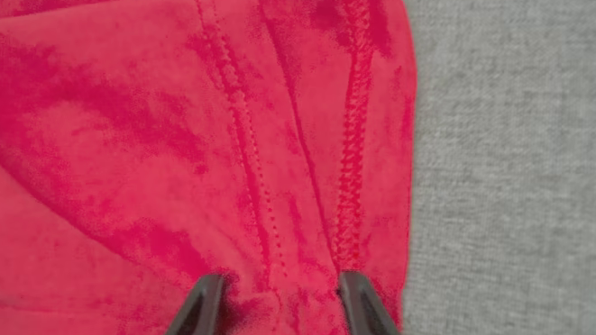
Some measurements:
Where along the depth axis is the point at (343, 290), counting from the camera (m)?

0.093

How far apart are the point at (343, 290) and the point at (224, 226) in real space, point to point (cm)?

3.6

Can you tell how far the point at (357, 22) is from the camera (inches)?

4.8

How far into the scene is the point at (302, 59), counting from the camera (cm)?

13.0

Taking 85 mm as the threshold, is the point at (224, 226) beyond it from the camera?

Yes

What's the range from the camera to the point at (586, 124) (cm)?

9.7

